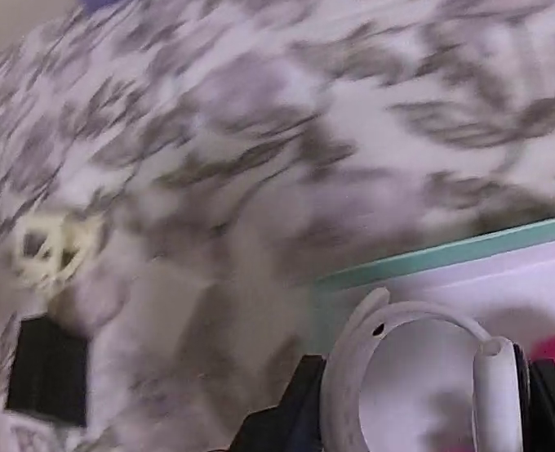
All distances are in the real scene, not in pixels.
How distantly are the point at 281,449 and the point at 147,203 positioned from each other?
21.7 cm

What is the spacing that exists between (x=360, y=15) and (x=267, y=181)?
0.389 ft

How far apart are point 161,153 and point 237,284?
0.10 m

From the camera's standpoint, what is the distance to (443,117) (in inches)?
8.84

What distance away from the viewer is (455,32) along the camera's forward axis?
0.24m

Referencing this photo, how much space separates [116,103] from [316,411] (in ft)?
0.98

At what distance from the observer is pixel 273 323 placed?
21.8cm

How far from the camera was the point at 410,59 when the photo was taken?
0.25 m

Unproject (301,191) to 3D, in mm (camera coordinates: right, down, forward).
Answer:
(11, -16, 238)

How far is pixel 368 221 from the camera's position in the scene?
0.22m

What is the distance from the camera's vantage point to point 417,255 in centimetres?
17.1

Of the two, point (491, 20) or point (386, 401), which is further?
point (491, 20)

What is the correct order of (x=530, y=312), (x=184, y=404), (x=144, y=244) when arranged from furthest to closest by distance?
(x=144, y=244) → (x=184, y=404) → (x=530, y=312)

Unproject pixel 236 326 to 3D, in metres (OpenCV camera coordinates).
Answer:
(-0.020, 0.045, 0.225)

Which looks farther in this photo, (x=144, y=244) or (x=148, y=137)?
(x=148, y=137)

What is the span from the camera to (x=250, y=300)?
22.7 cm

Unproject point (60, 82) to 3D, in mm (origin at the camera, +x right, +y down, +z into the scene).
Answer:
(-200, -122, 406)

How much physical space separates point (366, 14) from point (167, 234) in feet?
0.56

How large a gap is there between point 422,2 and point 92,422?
0.967ft

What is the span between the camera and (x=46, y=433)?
0.826 ft

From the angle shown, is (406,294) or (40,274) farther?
(40,274)

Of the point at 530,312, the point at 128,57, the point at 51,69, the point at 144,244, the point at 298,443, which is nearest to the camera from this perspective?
the point at 298,443

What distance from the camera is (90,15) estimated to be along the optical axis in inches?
17.60
